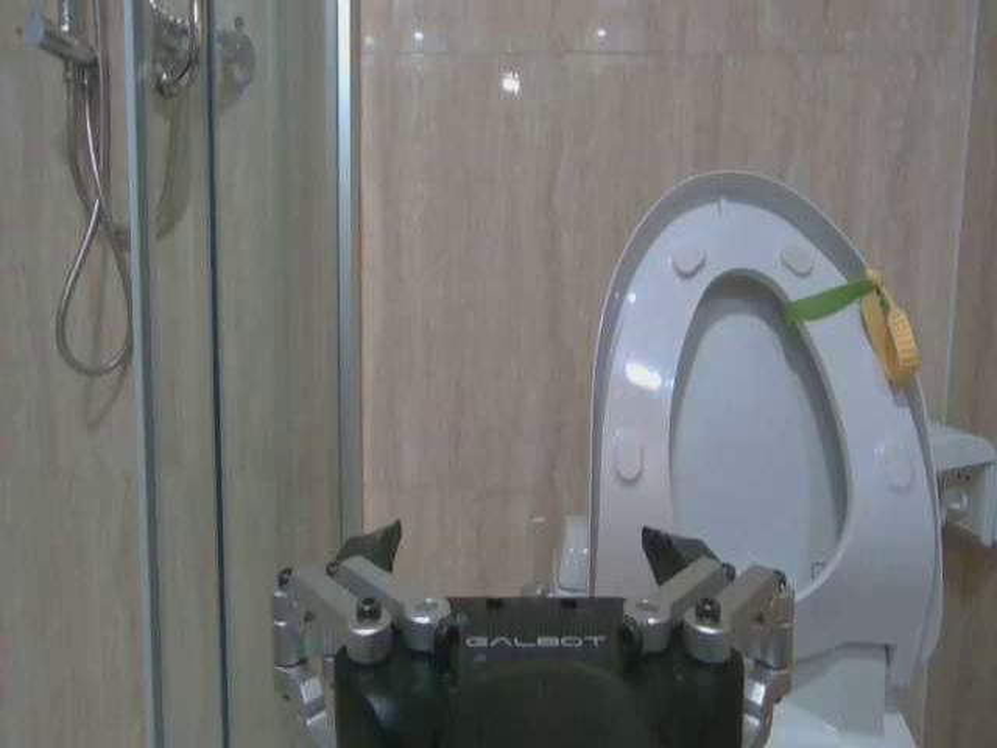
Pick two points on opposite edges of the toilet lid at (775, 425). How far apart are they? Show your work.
Actual size ~ 37.1 cm
Edges: (594, 425), (924, 425)
Size in the image = 924 - 594 = 330 px
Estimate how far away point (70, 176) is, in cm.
96.5
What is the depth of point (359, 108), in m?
0.919
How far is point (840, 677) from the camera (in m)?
0.562
